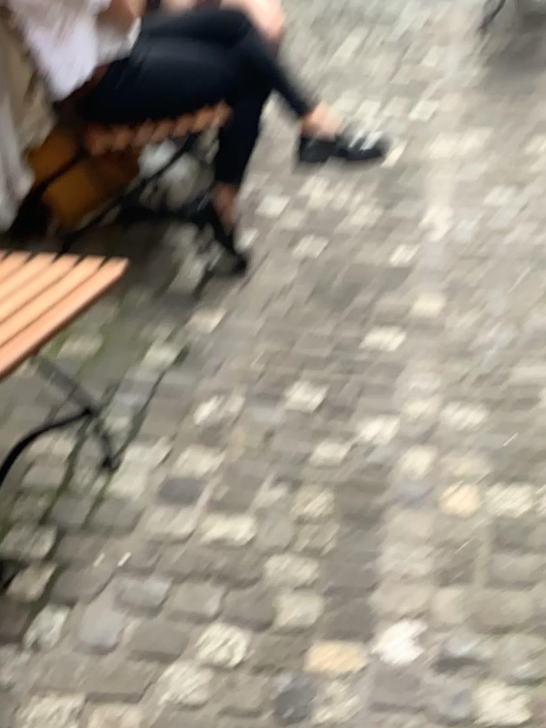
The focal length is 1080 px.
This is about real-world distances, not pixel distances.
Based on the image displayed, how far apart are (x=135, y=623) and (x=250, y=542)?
30 cm

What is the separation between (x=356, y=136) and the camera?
306 centimetres

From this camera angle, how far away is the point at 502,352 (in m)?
2.73

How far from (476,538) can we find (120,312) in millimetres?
1238

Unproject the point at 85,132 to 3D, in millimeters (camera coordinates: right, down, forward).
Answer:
(-498, -618, 2919)

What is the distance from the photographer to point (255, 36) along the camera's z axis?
3023mm

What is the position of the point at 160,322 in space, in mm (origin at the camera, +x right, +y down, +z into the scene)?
(-295, -109, 2866)

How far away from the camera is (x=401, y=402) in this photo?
2537mm

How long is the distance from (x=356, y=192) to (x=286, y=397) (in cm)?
134

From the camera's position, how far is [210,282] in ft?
10.1

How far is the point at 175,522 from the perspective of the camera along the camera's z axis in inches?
84.9

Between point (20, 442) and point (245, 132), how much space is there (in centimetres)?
120

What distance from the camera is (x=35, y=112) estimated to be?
3.13 m

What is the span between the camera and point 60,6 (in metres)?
2.77

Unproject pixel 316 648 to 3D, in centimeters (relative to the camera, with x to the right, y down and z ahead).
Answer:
(8, 50, 187)

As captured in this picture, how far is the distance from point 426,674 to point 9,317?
3.13 feet

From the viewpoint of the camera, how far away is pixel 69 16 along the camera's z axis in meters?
2.78
